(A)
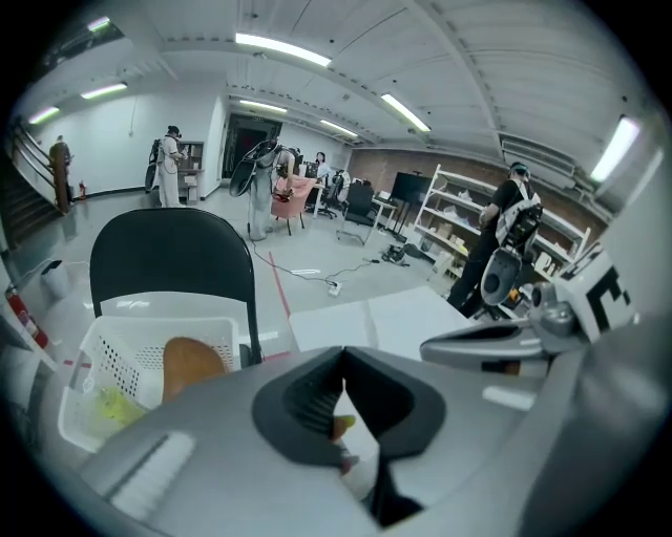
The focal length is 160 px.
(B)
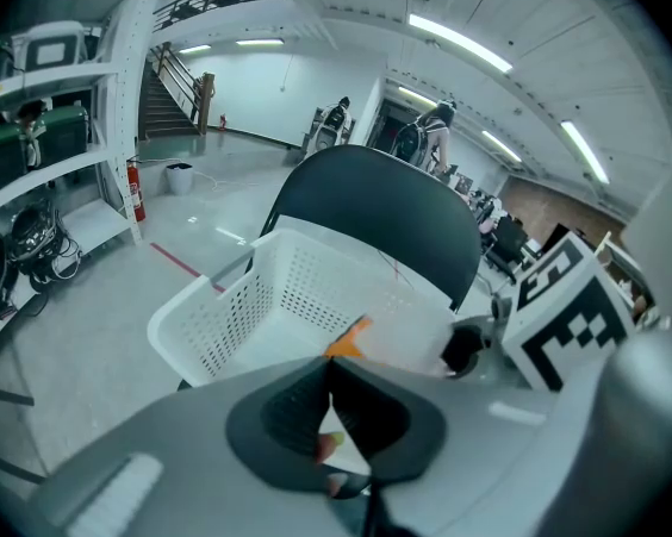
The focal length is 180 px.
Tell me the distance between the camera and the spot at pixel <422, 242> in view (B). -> Seen from the camera, the spot at pixel <422, 242> in view (B) lies at a depth of 1.1 feet.
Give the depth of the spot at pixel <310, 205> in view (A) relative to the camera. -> Measured from the camera, the spot at pixel <310, 205> in view (A) is 13.7 feet away.
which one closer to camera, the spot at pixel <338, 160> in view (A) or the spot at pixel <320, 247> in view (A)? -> Between the spot at pixel <338, 160> in view (A) and the spot at pixel <320, 247> in view (A), the one closer to the camera is the spot at pixel <320, 247> in view (A).
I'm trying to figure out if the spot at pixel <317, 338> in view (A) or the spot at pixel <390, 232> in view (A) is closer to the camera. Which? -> When the spot at pixel <317, 338> in view (A) and the spot at pixel <390, 232> in view (A) are compared by distance to the camera, the closer is the spot at pixel <317, 338> in view (A).
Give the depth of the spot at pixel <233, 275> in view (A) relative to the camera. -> Seen from the camera, the spot at pixel <233, 275> in view (A) lies at a depth of 1.0 feet.
